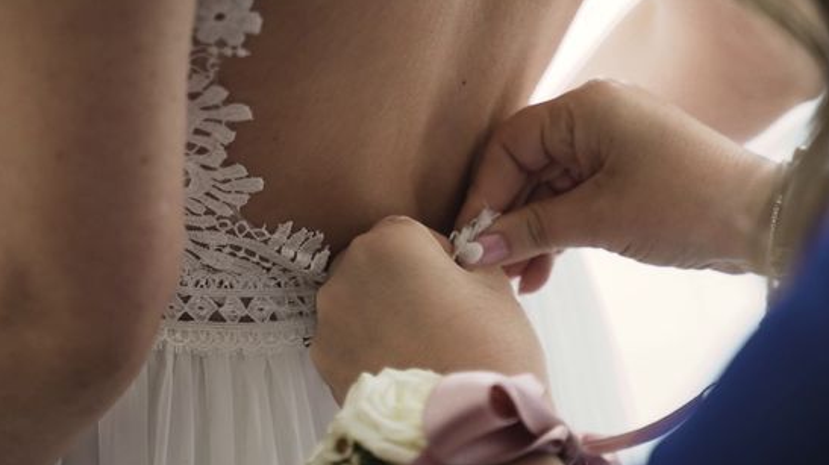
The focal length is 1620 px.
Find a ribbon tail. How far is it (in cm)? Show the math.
Location: (644, 430)
Opposite edges: (587, 453), (711, 386)
Size in the image = √((711 − 587)² + (453 − 386)²) = 141 px
True size ≈ 6.0 cm
Depth = focal length × true size / size in the image = 1620 × 6.0 / 141 = 68.9 cm
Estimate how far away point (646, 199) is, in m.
0.802
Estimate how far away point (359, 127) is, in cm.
74.2
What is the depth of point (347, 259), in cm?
76.7
